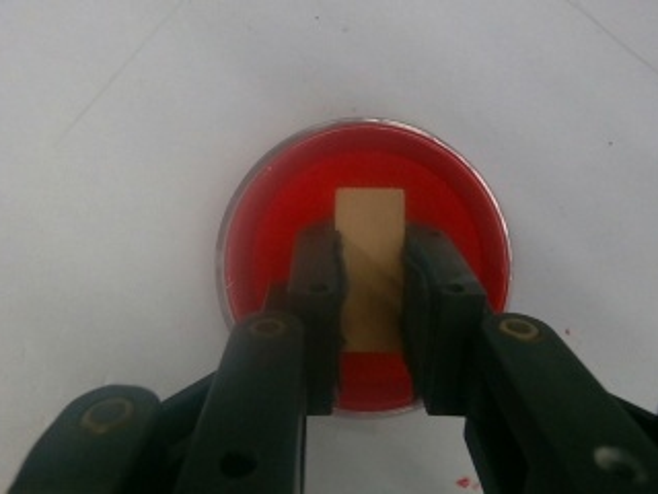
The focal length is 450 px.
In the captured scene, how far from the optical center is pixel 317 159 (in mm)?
120

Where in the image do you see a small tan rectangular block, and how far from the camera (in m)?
[369, 221], 0.097 m

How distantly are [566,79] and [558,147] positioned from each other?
23 mm

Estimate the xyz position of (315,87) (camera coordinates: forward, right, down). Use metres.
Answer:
(0.135, -0.004, -0.048)

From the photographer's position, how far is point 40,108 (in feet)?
0.416

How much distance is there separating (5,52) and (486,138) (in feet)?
0.472

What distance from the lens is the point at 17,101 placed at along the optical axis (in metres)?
0.126

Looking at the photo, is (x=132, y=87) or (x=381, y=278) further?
(x=132, y=87)

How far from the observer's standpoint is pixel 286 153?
118mm

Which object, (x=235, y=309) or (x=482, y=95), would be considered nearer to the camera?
(x=235, y=309)

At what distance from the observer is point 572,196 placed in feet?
0.462

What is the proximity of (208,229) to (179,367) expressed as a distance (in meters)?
0.040

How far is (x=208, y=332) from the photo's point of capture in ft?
0.419

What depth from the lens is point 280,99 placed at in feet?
0.438

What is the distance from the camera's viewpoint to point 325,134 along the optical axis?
119mm

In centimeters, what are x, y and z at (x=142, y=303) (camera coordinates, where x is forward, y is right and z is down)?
(12.6, -5.3, 1.6)

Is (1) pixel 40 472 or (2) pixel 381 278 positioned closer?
(1) pixel 40 472

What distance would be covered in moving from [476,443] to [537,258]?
0.081 metres
